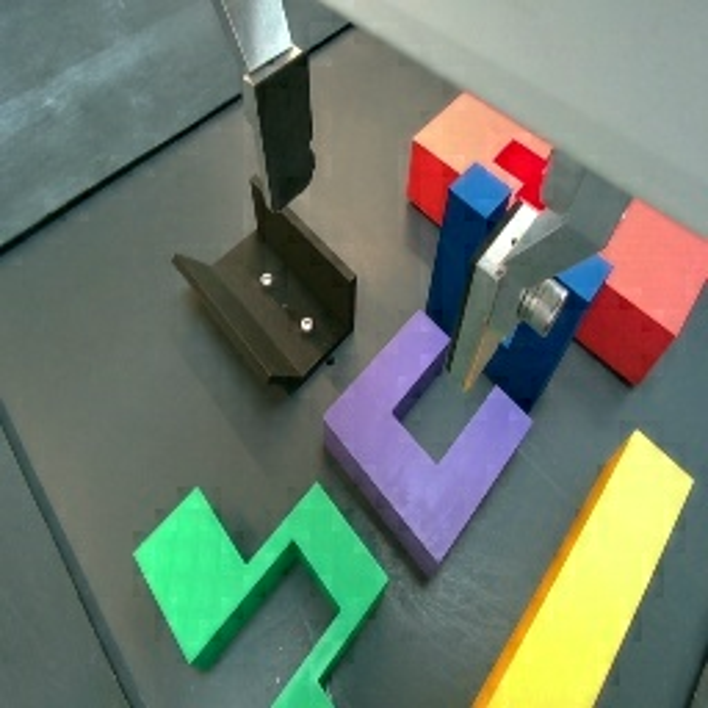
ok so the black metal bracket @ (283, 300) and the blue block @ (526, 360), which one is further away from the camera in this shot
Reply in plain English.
The more distant is the black metal bracket.
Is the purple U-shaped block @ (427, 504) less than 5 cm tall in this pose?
Yes.
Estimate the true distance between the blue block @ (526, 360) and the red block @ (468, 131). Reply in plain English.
Best guess: 17.6 cm.
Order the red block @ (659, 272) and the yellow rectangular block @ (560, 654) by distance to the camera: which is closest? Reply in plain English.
The yellow rectangular block is closer.
